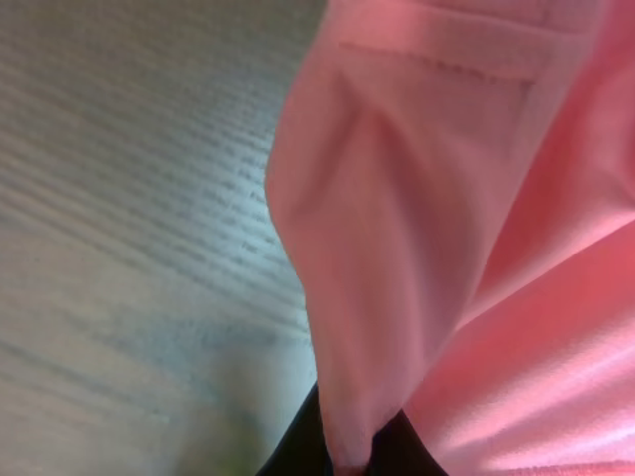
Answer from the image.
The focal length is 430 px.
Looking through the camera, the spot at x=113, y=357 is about 7.7 inches away.
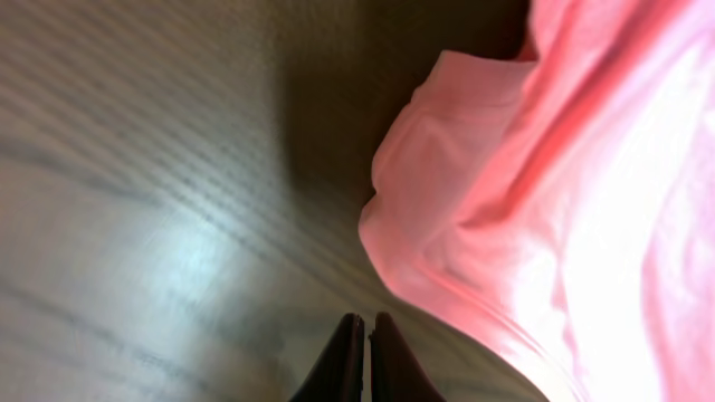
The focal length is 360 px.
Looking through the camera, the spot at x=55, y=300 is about 6.2 inches away.
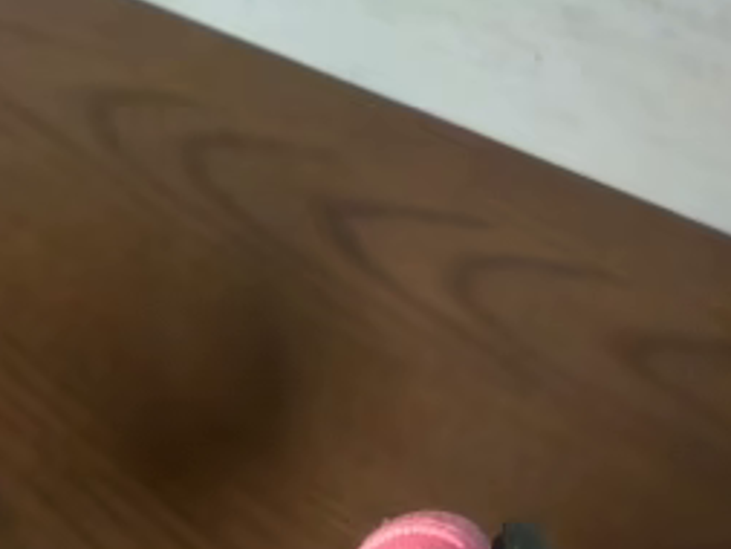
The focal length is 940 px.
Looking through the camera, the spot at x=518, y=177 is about 23.4 inches away.
